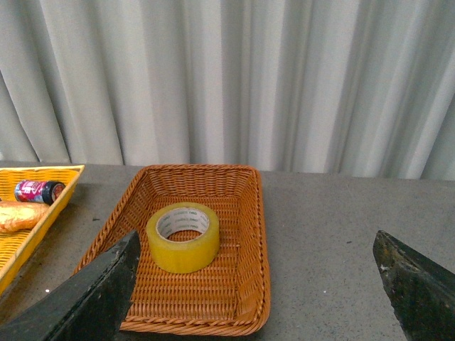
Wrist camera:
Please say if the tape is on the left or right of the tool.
left
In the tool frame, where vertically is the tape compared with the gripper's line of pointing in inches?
down: 9.1
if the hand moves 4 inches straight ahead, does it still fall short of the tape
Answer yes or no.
Yes
